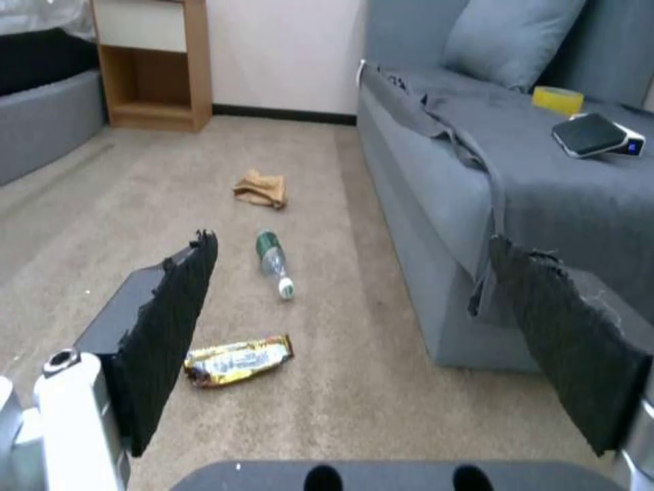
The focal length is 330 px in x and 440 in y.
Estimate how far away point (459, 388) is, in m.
0.616
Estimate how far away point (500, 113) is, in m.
0.769
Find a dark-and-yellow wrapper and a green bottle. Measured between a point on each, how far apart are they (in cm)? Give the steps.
Dark-and-yellow wrapper: pixel (236, 359), depth ≈ 59.6 cm
Green bottle: pixel (273, 262), depth ≈ 78.0 cm
Gap in the image plane ≈ 12.9 cm
Depth gap = 78.0 - 59.6 = 18.4 cm
Distance = sqrt(gap in the image plane^2 + depth gap^2) = sqrt(12.9^2 + 18.4^2) = 22.5 cm
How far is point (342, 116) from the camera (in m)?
1.924
